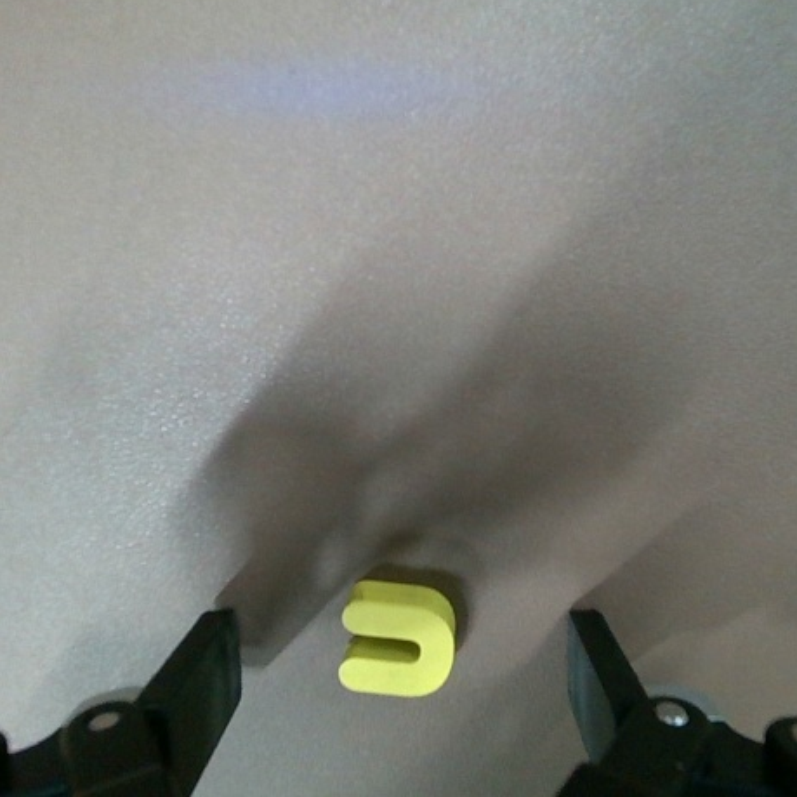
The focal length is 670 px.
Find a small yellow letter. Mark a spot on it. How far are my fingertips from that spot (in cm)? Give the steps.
Where the fingertips would meet: pixel (402, 627), depth ~ 16.4 cm
Small yellow letter: pixel (398, 622), depth ~ 14.0 cm
Ahead = object depth - fingertip depth = 14.0 - 16.4 = -2.4 cm
Right of the fingertips ~ 0.1 cm
Down from the fingertips ~ -1.0 cm
Straight-line distance = sqrt(ahead**2 + right**2 + down**2) = sqrt((-2.4)**2 + 0.1**2 + (-1.0)**2) = 2.6 cm
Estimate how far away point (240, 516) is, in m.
0.143
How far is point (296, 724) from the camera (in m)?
0.159
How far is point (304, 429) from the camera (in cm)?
13.7
